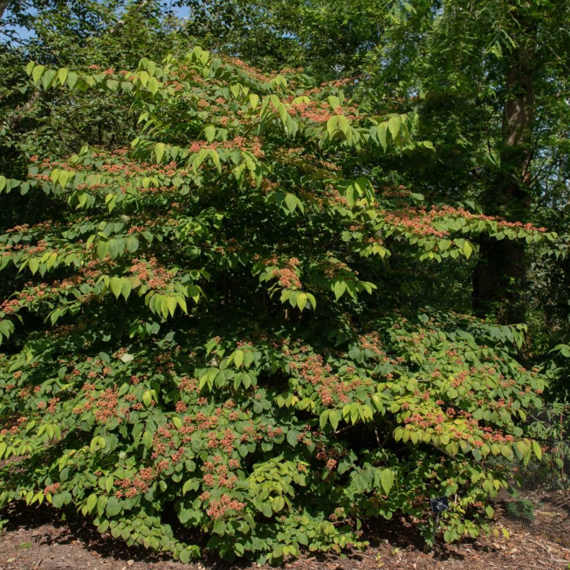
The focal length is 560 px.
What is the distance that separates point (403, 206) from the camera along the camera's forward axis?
3.58m

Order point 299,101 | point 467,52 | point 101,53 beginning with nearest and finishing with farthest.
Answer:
point 299,101 → point 467,52 → point 101,53

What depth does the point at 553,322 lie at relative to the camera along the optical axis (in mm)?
4579

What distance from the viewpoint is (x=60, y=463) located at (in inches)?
116

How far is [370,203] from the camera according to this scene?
2.81m

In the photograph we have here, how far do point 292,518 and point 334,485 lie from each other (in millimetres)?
351

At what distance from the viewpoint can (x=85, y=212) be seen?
374cm

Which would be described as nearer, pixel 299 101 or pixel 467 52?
pixel 299 101

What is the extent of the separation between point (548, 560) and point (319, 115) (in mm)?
2823

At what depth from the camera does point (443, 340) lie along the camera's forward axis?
3.30 metres

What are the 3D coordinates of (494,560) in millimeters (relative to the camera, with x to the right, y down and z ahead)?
(1198, 1572, 3234)

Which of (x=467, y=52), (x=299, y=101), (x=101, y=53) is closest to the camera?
(x=299, y=101)

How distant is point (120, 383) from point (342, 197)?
1521 mm

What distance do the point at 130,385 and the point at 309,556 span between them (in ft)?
4.62

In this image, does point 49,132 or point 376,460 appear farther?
point 49,132

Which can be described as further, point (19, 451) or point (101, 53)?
point (101, 53)

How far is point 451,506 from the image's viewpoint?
3.28 meters

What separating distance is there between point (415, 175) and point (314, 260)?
1.81 meters

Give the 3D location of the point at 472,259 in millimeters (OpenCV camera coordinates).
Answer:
(2056, -278, 6145)

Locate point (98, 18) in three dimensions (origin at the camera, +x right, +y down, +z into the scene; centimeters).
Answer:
(-228, -326, 675)

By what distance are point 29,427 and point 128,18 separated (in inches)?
183

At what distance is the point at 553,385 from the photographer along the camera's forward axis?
399 centimetres

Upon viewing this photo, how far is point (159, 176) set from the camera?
2986mm
